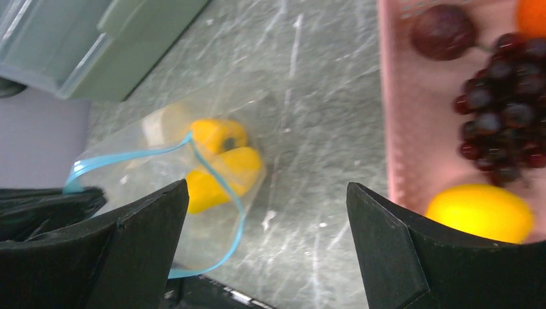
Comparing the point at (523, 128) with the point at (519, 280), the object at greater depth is the point at (523, 128).
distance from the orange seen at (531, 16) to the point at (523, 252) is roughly 314 mm
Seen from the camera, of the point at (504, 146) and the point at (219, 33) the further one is the point at (219, 33).
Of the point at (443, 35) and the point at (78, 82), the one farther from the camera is the point at (78, 82).
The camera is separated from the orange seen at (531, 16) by 250 mm.
